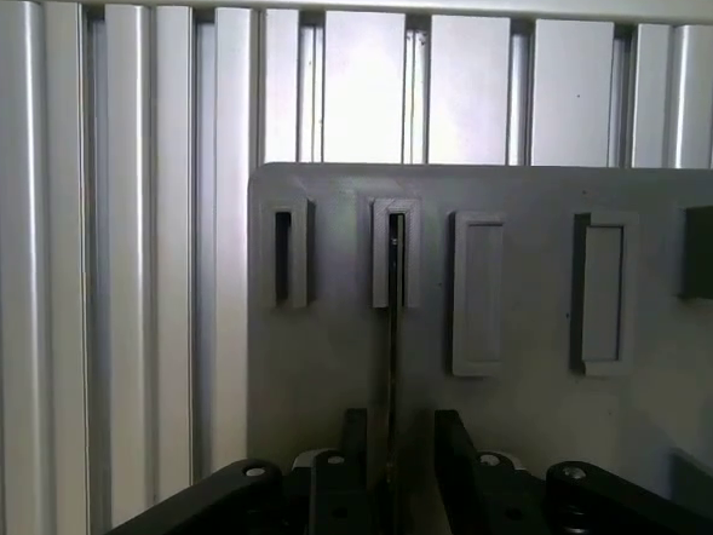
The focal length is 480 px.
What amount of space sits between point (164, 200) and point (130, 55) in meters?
0.055

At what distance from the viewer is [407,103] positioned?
0.601 ft

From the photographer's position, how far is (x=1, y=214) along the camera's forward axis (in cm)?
18.0

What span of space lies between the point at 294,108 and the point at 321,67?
0.019 meters

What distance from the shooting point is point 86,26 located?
181 mm

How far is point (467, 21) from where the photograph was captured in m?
0.179

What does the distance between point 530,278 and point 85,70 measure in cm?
18.3

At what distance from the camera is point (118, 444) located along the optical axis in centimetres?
18.2

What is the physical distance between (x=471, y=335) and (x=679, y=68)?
133mm

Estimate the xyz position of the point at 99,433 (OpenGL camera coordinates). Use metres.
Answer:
(-0.099, -0.064, -0.183)

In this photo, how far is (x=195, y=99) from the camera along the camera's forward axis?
18.2 cm

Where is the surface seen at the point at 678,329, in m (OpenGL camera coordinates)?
(0.122, -0.024, -0.176)

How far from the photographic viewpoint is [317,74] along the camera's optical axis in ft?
0.601

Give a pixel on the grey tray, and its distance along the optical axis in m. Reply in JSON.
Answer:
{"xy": [536, 429], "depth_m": 0.176}

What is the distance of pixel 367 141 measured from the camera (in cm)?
18.1
